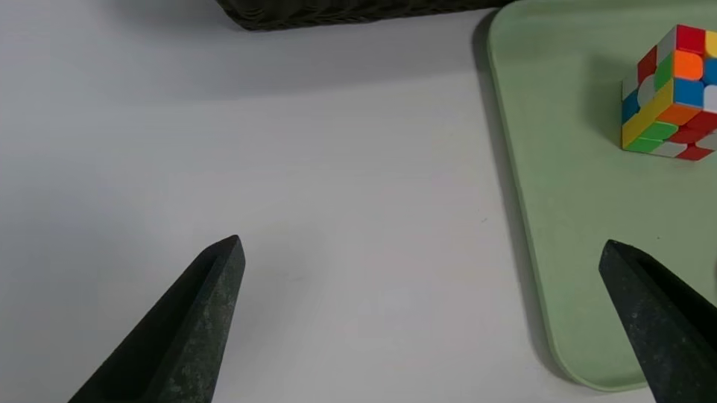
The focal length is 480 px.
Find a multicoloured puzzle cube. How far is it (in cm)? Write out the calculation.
Pixel: (693, 86)
Edge pixels: (684, 159), (702, 30)
Size in pixels = √((702 − 684)² + (159 − 30)²) = 130 px
Actual size ≈ 7.8 cm
Depth = focal length × actual size ÷ size in pixels = 480 × 7.8 ÷ 130 = 28.8 cm
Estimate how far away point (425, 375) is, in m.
0.283
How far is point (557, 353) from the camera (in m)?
0.281
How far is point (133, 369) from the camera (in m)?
0.080
